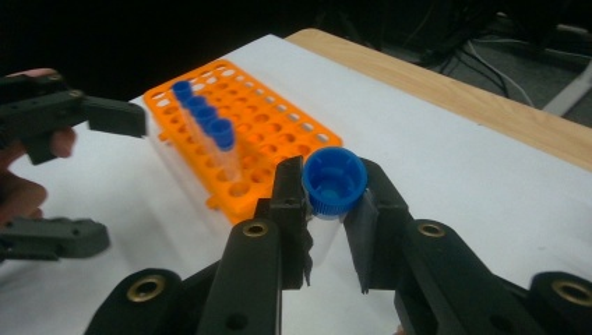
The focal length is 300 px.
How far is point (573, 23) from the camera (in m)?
1.60
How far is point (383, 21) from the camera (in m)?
1.42
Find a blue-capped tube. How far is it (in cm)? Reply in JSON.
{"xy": [221, 129], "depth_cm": 20.8}
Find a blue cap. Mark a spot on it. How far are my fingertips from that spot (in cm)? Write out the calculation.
Where the fingertips would meet: at (319, 184), depth ≈ 11.2 cm
Blue cap: at (335, 175), depth ≈ 9.3 cm
Forward = object depth - fingertip depth = 9.3 - 11.2 = -1.9 cm
Right of the fingertips ≈ 0.4 cm
Down from the fingertips ≈ -0.4 cm
Distance = √(forward² + right² + down²) = √((-1.9)² + 0.4² + (-0.4)²) = 2.0 cm
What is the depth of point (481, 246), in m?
0.25
